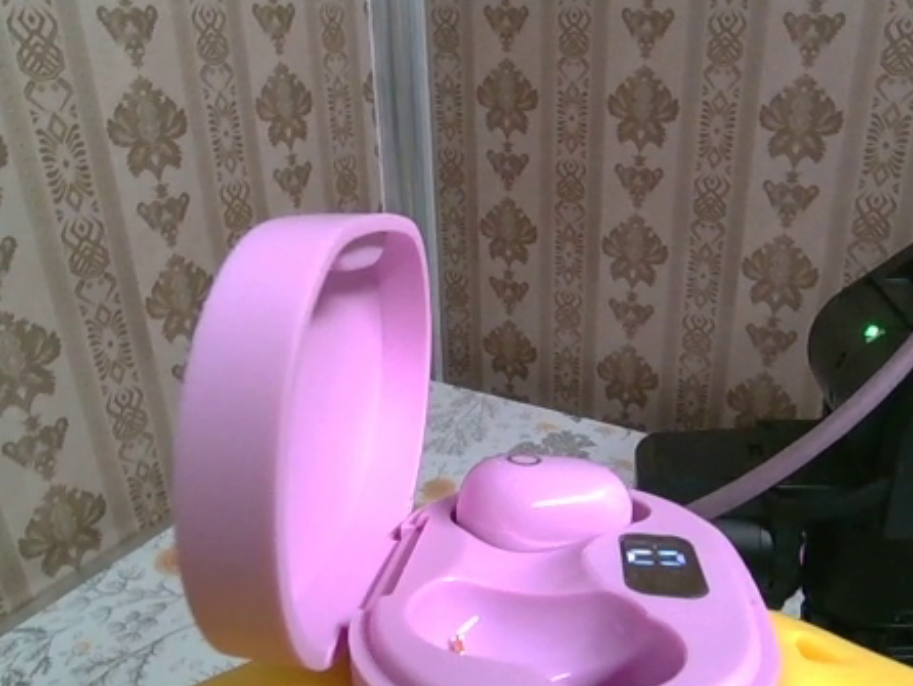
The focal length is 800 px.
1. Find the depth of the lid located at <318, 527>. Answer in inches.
About 3.4 in
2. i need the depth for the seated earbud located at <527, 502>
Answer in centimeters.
About 9.1 cm
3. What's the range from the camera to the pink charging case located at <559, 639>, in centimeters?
About 7.8 cm
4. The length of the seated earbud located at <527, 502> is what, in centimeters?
About 2.1 cm
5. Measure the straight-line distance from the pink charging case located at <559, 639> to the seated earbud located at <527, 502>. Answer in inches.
About 0.7 in
